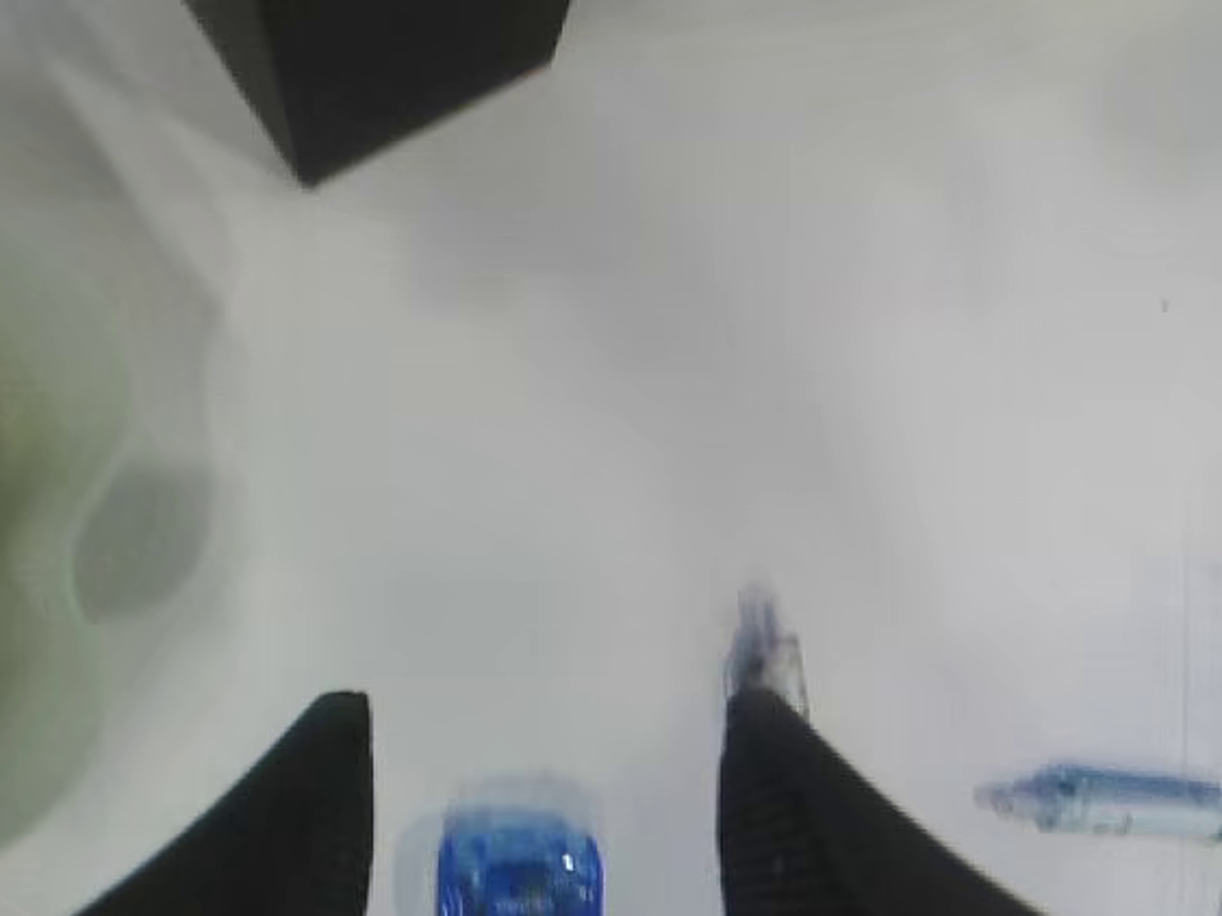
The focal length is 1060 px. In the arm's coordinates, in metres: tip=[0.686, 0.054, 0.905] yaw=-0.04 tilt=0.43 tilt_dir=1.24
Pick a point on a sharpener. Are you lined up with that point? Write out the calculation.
Sharpener: pixel (524, 912)
Spot straight below the gripper: (470, 643)
Gap right in the picture ~ 0.010 m
Gap up in the picture ~ -0.054 m
Picture right, in the arm's axes = (cos(yaw), sin(yaw)) = (cos(-0.04), sin(-0.04)) = (0.999, -0.040)
Picture up, in the arm's axes = (-sin(yaw), cos(yaw)) = (0.040, 0.999)
Move = gap right * picture right + gap up * picture up = 0.010 * (0.999, -0.040) + (-0.054) * (0.040, 0.999) = (0.008, -0.054) m
New position = tip + move = (0.686, 0.054) + (0.008, -0.054) = (0.694, 0.000) m
Length of the move = sqrt(0.008**2 + (-0.054)**2) = 0.055 m
Lined up (within 0.02 m)? 0.055 >= 0.02, so no
